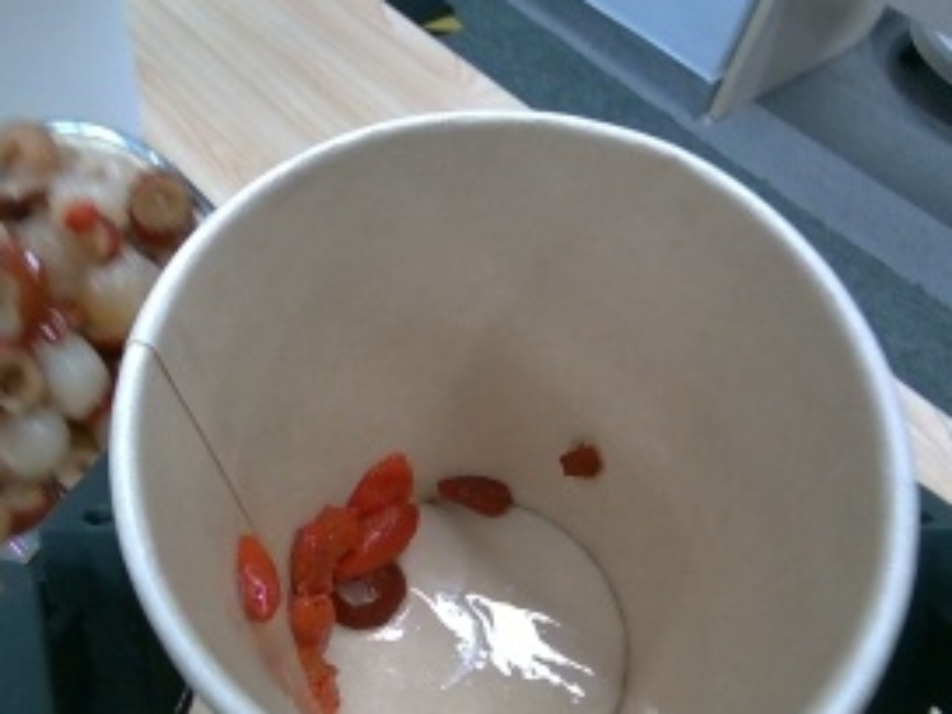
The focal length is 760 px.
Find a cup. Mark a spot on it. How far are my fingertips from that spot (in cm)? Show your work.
Where the fingertips would meet: at (464, 429), depth ~ 11.2 cm
Cup: at (523, 439), depth ~ 15.1 cm
Forward = object depth - fingertip depth = 15.1 - 11.2 = 3.9 cm
Right of the fingertips ~ 1.5 cm
Down from the fingertips ~ 0.4 cm
Distance = sqrt(forward**2 + right**2 + down**2) = sqrt(3.9**2 + 1.5**2 + 0.4**2) = 4.2 cm
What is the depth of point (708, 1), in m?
1.414
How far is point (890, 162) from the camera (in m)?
1.498
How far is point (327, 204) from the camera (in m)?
0.091
